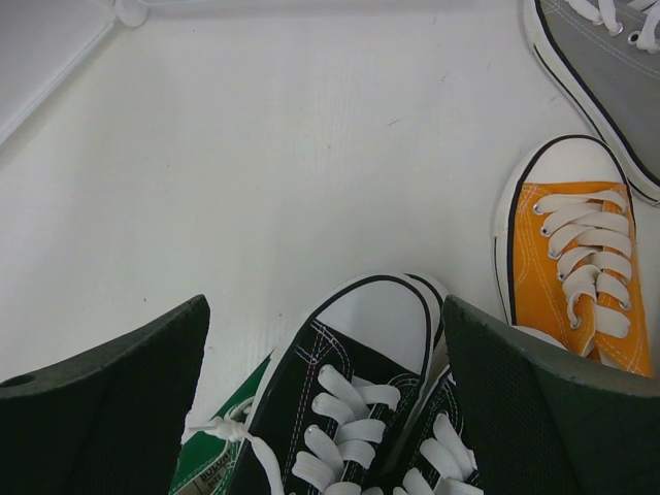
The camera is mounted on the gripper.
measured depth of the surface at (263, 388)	24 centimeters
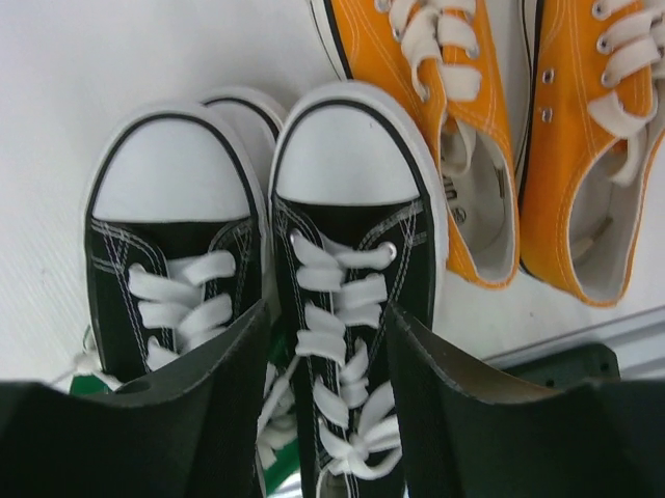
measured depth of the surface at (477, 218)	25 centimeters
